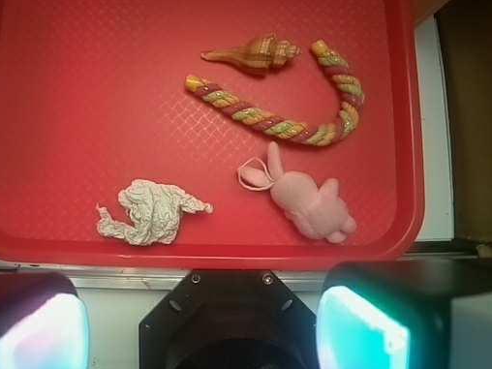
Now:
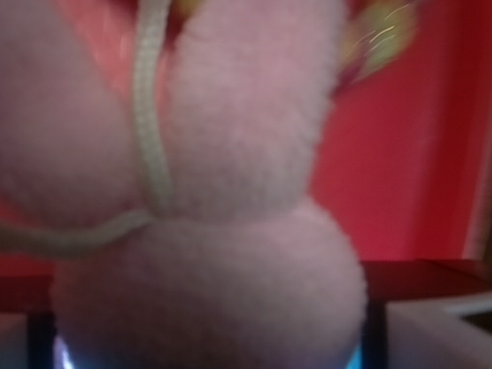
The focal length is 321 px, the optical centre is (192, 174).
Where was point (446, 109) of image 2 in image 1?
[403, 124]
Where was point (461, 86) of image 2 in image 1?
[407, 113]
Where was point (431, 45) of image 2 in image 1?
[391, 97]
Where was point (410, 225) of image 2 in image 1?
[400, 177]
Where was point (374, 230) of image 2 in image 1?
[380, 182]
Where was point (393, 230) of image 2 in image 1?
[391, 181]
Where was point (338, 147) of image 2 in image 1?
[352, 153]
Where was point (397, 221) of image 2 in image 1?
[392, 177]
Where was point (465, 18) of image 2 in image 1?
[404, 81]
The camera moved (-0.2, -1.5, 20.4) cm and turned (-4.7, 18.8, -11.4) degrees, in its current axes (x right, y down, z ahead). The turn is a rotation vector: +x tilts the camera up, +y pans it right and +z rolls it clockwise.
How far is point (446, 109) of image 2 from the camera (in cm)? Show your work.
In image 1: (403, 124)
Lens distortion: too large to triangulate
Estimated depth: about 12.1 cm
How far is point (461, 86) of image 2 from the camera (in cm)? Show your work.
In image 1: (407, 113)
Lens distortion: too large to triangulate
Estimated depth: about 11.7 cm
